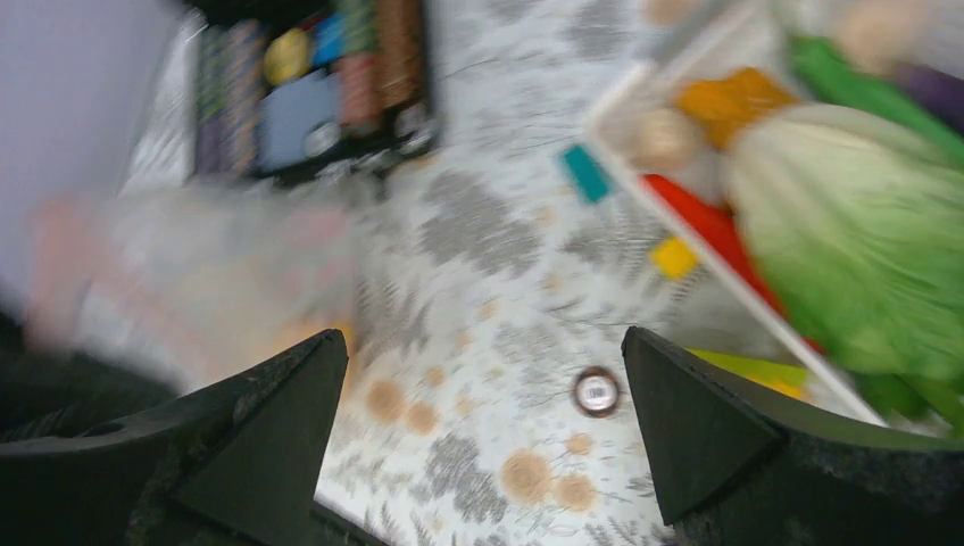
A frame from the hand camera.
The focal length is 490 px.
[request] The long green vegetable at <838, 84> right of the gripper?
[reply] Yes.
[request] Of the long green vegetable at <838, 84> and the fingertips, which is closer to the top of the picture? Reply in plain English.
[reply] The long green vegetable at <838, 84> is nearer the top of the picture than the fingertips.
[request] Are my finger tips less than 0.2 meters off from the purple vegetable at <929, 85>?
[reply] No.
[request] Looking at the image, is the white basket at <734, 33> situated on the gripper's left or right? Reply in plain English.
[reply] Aligning the TCP with the white basket at <734, 33> requires a shift to the right.
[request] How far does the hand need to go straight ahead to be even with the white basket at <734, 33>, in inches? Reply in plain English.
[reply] Moving straight along its axis, the tool tip reaches the level of the white basket at <734, 33> after 12.5 inches.
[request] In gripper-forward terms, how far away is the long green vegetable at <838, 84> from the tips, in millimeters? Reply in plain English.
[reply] Along the gripper's pointing direction, the long green vegetable at <838, 84> lies ahead of the fingertips by 225 millimeters.
